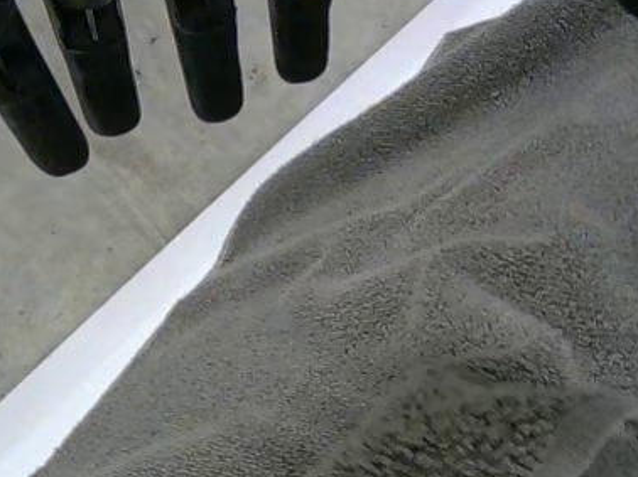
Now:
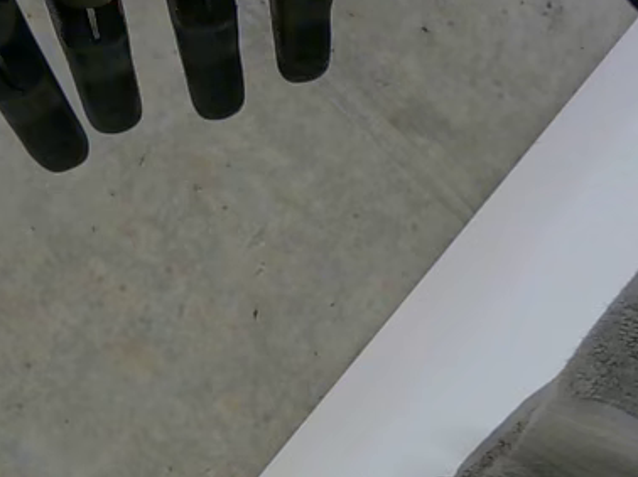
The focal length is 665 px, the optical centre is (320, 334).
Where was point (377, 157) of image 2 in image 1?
[79, 181]
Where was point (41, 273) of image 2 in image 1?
out of view
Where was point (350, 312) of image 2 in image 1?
[38, 320]
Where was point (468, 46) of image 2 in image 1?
[177, 94]
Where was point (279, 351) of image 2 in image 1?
out of view
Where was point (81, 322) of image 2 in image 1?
out of view
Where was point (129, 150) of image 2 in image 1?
out of view
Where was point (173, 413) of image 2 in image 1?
out of view
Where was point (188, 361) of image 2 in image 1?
out of view
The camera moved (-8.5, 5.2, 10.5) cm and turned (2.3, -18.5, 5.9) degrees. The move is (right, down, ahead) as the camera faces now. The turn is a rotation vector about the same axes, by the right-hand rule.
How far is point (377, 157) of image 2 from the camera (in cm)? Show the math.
Same point in image 1: (79, 181)
Lens distortion: small
Corrected for the turn = (79, 181) rotated by (-2.3, 18.5, -5.9) degrees = (292, 231)
Shift in x = 292 - 377 = -85 px
Pixels from centre = 292 - 320 = -28 px
Depth = (focal length * move right - pixels from centre * move ahead) / shift = (665 * (-8.5) - (-28) * 10.5) / (-85) = (-5652.5 - (-294)) / (-85) = -5358.5 / (-85) = 63.0 cm
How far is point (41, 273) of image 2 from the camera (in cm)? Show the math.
Same point in image 1: out of view, so can't triangulate
Estimated depth ~ 55.8 cm
